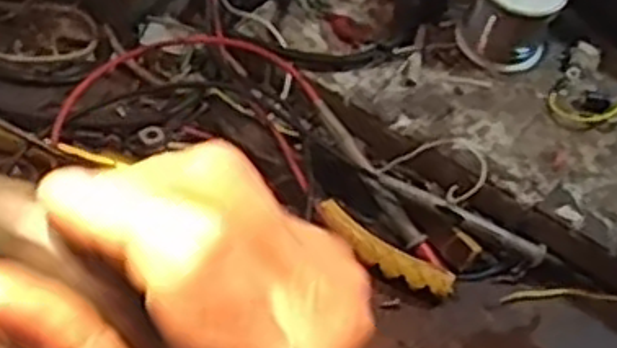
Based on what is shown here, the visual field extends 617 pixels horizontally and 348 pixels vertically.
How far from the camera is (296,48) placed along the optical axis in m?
0.571

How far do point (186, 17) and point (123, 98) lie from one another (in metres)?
0.081

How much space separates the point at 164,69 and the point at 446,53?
0.172 m

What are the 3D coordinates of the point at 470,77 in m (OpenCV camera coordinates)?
(0.096, -0.057, 0.574)

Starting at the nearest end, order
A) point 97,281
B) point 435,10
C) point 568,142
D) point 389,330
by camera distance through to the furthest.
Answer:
point 97,281 < point 389,330 < point 568,142 < point 435,10

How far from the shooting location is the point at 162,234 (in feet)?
0.667

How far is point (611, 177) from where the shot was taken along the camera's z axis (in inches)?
20.98

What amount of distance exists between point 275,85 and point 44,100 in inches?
5.25

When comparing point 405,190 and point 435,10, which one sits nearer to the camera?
point 405,190

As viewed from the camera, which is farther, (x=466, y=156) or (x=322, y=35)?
(x=322, y=35)

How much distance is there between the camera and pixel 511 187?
0.518 meters

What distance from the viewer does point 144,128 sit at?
0.523 metres

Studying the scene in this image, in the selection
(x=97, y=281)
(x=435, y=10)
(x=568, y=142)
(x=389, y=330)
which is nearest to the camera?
(x=97, y=281)

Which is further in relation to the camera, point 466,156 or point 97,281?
point 466,156

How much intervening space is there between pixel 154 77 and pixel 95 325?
360 millimetres

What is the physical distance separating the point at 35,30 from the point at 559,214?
0.330 metres

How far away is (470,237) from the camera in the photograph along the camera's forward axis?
0.505 m

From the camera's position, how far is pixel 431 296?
0.492 m

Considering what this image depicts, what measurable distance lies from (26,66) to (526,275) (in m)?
0.308

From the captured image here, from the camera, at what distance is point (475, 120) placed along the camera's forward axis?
548mm

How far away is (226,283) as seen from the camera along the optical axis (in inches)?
8.00

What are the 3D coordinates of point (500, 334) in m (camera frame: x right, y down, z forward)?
(0.098, 0.082, 0.486)

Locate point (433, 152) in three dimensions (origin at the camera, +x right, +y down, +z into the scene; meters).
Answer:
(0.069, -0.011, 0.529)
